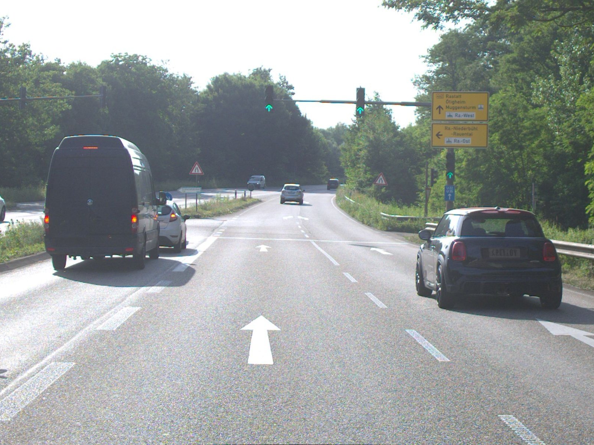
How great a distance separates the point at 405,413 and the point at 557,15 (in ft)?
77.0

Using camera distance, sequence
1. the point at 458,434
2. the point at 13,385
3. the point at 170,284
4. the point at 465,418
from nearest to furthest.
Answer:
the point at 458,434
the point at 465,418
the point at 13,385
the point at 170,284

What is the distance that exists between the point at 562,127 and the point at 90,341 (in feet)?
211

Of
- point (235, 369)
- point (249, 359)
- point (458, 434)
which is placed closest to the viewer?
point (458, 434)

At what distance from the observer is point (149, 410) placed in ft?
30.7

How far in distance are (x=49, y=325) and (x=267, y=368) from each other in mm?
4569

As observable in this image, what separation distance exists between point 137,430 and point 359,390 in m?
2.50

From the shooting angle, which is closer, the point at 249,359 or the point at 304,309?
the point at 249,359

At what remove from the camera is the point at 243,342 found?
13.7m

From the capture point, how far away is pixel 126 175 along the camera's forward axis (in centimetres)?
2612

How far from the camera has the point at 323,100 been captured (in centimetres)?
5182

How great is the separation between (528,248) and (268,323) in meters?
3.71

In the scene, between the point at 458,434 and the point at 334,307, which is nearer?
the point at 458,434

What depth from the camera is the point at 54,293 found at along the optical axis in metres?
20.3

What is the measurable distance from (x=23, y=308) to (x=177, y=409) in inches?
344

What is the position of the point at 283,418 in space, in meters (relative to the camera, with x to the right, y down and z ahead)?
(-0.09, 1.39, 9.04)

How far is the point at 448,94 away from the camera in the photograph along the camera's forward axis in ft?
169

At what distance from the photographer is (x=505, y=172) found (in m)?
75.9

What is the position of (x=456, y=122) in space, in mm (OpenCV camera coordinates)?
(6449, -4043, 51489)

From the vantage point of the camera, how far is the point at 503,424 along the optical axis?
8.78 metres

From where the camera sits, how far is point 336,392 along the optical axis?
10.3 metres

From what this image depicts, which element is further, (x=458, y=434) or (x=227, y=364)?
(x=227, y=364)

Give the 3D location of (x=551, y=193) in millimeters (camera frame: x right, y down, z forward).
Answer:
(14309, -1654, 71453)
